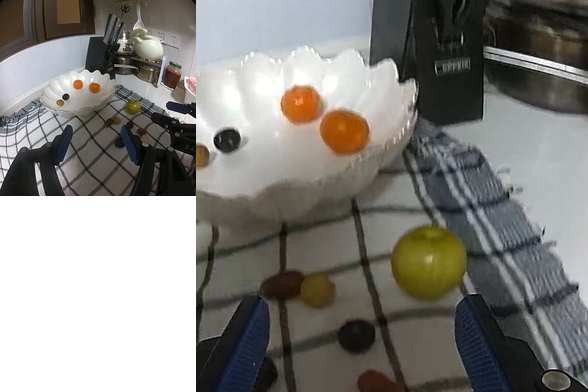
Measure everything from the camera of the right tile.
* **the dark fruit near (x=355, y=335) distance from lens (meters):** 0.226
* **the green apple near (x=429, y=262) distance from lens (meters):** 0.233
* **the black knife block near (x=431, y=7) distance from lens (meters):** 0.353
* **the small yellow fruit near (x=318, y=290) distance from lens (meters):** 0.248
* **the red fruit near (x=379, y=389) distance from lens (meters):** 0.197
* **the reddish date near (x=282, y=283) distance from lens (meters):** 0.257
